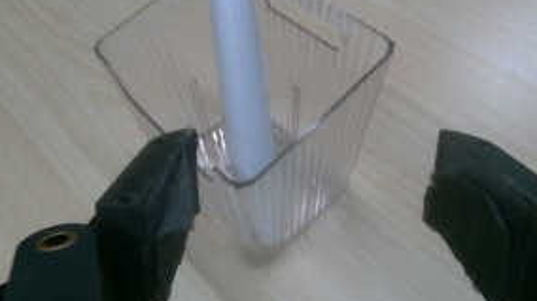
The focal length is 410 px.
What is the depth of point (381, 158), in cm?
27.7
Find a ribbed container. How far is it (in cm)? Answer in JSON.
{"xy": [326, 53], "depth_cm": 21.0}
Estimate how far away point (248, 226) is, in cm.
17.9
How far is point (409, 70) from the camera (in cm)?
32.3
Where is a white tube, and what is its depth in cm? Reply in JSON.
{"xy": [237, 38], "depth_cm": 20.6}
